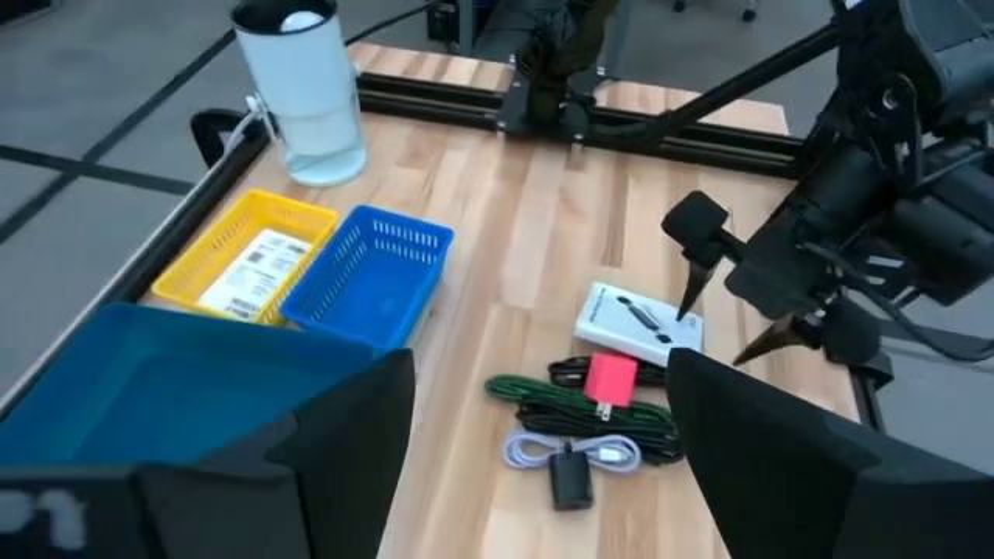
Operator: How much further along its pointing direction must the tool tip go to reach the level of the small black plug-in charger block seen at (567,463)? Tell me briefly.
Robot: 23.2 cm ahead.
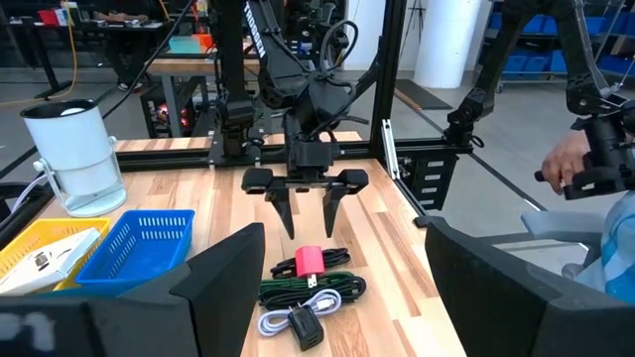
Operator: How much further along its pointing direction must the tool tip go to reach the level of the small black plug-in charger block? Tell me briefly.
Robot: 21.6 cm ahead.
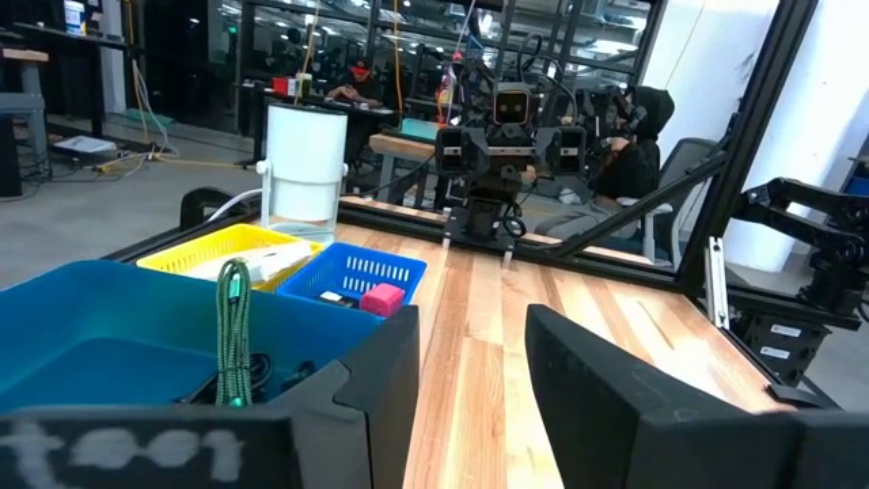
Operator: How much further along its pointing direction must the tool tip go to reach the level of the blue tray seen at (110,325)? Tell me briefly.
Robot: 22.6 cm ahead.
